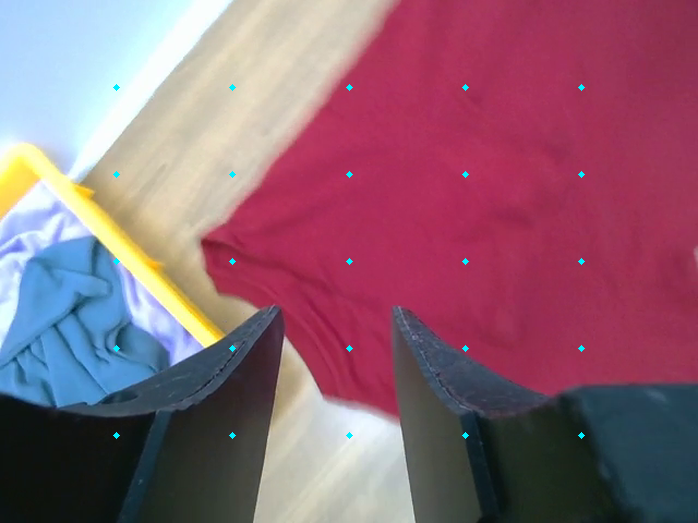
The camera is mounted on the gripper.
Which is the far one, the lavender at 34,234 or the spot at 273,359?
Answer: The lavender at 34,234.
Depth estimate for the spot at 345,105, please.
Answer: 0.413 m.
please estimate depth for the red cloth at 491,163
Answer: 0.370 m.
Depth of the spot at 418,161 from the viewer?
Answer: 0.386 m.
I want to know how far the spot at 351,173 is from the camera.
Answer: 0.399 m.
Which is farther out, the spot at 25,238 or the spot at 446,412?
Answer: The spot at 25,238.
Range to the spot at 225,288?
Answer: 0.417 m.
